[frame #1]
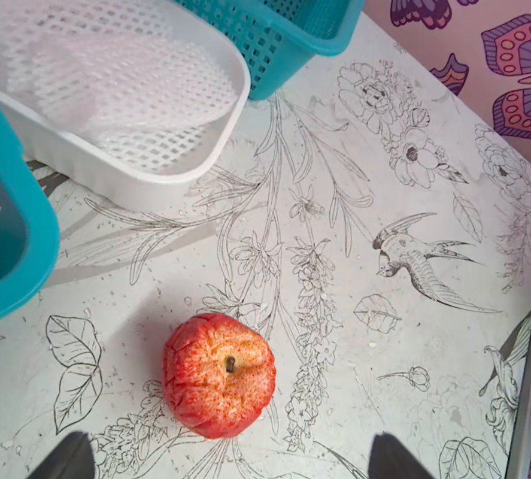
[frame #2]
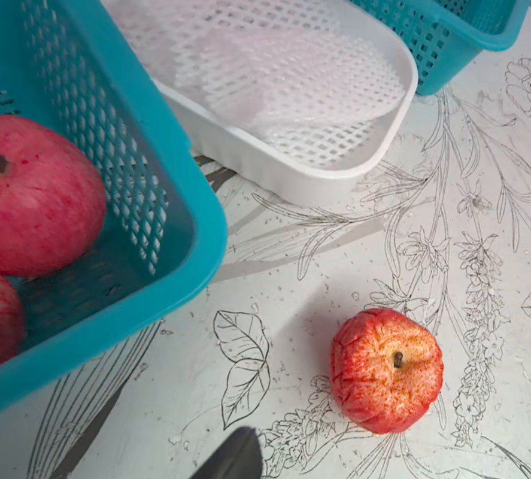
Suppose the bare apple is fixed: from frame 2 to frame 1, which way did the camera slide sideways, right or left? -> right
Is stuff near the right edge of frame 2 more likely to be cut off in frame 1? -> no
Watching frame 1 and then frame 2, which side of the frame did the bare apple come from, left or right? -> left
